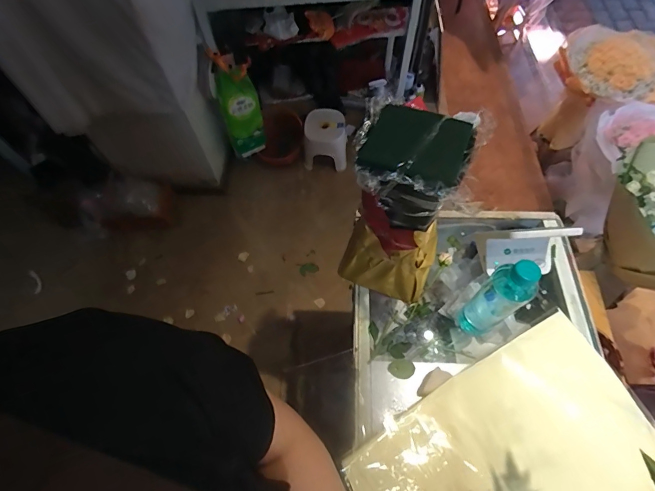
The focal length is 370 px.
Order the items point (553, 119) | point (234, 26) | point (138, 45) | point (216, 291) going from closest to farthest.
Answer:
point (138, 45) < point (234, 26) < point (216, 291) < point (553, 119)

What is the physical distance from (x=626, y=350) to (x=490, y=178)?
1.010 meters

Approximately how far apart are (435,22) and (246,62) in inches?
42.36

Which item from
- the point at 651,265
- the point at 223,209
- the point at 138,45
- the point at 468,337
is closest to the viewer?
the point at 468,337

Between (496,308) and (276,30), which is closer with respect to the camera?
(496,308)

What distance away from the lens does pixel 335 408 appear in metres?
0.539

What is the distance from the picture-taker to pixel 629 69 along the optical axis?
1647 millimetres

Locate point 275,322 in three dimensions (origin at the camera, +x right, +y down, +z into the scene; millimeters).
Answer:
(-213, 316, 1496)

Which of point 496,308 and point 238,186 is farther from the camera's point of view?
point 238,186

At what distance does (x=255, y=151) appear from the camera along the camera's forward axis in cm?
175.1

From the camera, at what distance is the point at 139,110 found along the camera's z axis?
4.638ft

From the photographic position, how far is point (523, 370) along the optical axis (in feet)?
1.914

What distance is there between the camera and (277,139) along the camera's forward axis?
1793 mm

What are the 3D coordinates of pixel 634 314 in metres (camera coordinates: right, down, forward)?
(1.392, 0.312, 1.659)

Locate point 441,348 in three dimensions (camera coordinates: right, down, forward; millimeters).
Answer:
(194, 176, 624)

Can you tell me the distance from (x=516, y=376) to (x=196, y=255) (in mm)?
1389

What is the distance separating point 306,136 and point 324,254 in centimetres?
58.8

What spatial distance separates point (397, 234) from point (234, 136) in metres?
1.326

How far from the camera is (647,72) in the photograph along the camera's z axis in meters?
1.669

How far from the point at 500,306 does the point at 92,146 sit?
1772 millimetres

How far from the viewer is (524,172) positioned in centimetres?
196.7

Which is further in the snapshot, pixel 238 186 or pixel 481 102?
pixel 481 102

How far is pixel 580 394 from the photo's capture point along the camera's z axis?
58.2 centimetres
